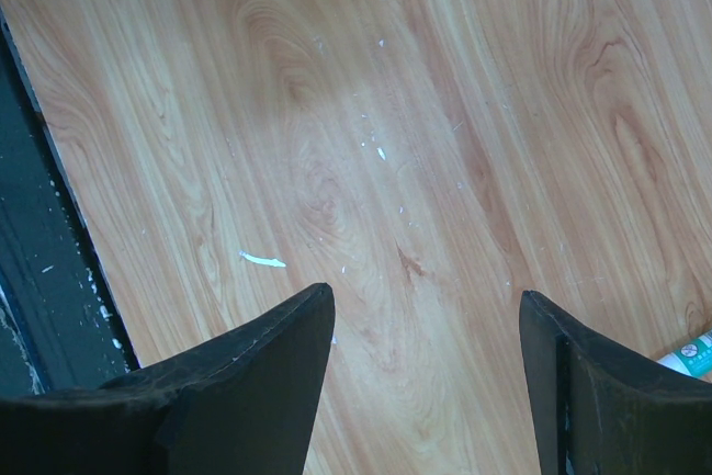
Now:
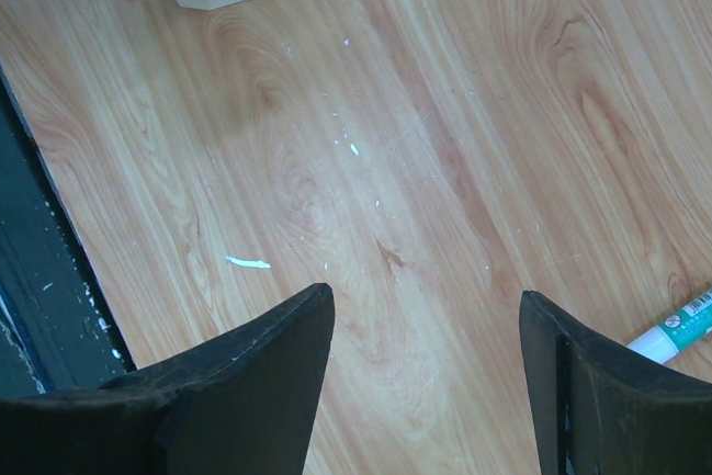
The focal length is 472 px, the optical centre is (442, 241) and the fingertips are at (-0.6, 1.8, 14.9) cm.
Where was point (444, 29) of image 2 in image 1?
[483, 39]
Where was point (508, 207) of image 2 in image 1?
[533, 225]
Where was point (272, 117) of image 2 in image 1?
[298, 114]
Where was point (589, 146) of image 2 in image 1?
[619, 170]
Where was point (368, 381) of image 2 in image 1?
[378, 388]
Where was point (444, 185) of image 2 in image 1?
[471, 198]
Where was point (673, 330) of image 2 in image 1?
[689, 359]
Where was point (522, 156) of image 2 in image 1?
[552, 174]
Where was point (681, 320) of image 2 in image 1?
[698, 350]
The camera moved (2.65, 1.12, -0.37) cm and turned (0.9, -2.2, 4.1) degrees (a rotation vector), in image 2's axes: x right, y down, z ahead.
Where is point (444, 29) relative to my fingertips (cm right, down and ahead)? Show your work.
In image 1: (483, 39)
Lens distortion: small
Corrected for the turn = (483, 39) rotated by (-0.9, 2.2, -4.1) degrees = (487, 44)
Shift in x = 487 - 444 = 43 px
Pixels from centre = 487 - 442 = 45 px
Depth = (focal length * move right - pixels from centre * move ahead) / shift = (472 * 2.65 - 45 * (-0.37)) / 43 = (1250.8 - (-16.65)) / 43 = 1267.45 / 43 = 29.5 cm
Right of the camera: about 0.1 cm
Down from the camera: about -13.4 cm
From the fingertips = (right, down, depth) - fingertips = (0.1, -13.4, 29.5) - (-0.6, 1.8, 14.9) = (0.7, -15.2, 14.6) cm
If I closed now, would that point be between the fingertips? no
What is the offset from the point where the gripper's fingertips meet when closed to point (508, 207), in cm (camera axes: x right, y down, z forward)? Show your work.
In image 1: (533, 225)
Lens distortion: small
Corrected for the turn = (533, 225) rotated by (-0.9, 2.2, -4.1) degrees = (551, 225)
Shift in x = 551 - 508 = 43 px
Pixels from centre = 551 - 442 = 109 px
Depth = (focal length * move right - pixels from centre * move ahead) / shift = (472 * 2.65 - 109 * (-0.37)) / 43 = (1250.8 - (-40.33)) / 43 = 1291.13 / 43 = 30.0 cm
Right of the camera = (x - centre x) * depth / focal length = (508 - 442) * 30.0 / 472 = 4.2 cm
Down from the camera = (y - centre y) * depth / focal length = (207 - 241) * 30.0 / 472 = -2.2 cm
From the fingertips = (right, down, depth) - fingertips = (4.2, -2.2, 30.0) - (-0.6, 1.8, 14.9) = (4.8, -4.0, 15.1) cm
If I closed now, would that point be between the fingertips? no
